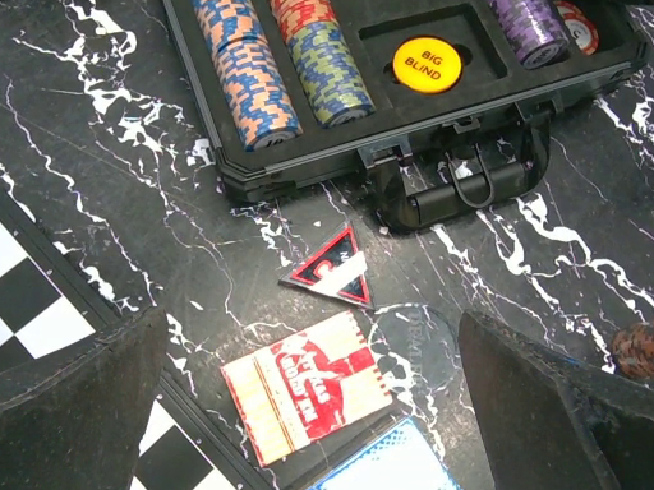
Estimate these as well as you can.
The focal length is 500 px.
[INFO] the red card box near column 303, row 394 compared to the case handle near column 456, row 193, nearer: the red card box
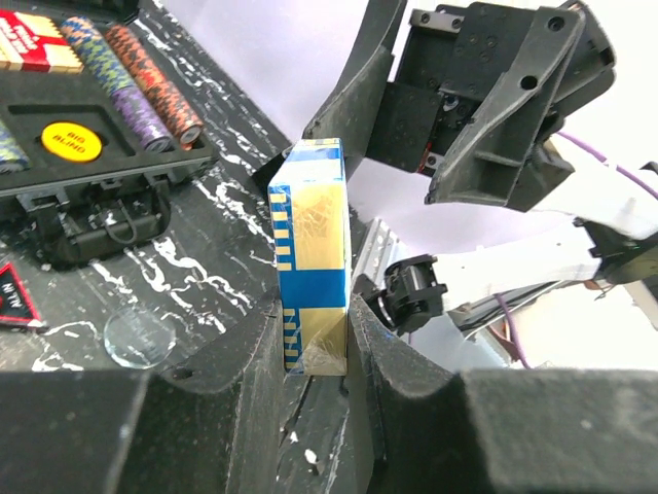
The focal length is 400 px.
[INFO] the surface at column 150, row 346 compared to the blue card box near column 314, row 247, nearer: the blue card box near column 314, row 247
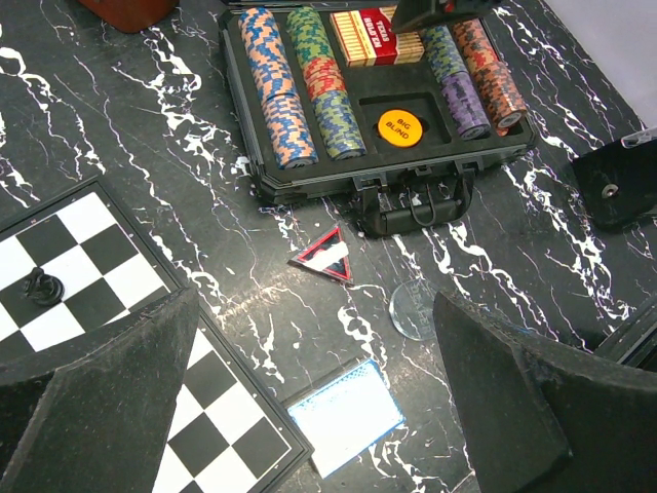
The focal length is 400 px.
[INFO] the blue-and-white card near column 344, row 414 compared to the surface at column 168, row 29, nearer: the blue-and-white card near column 344, row 414
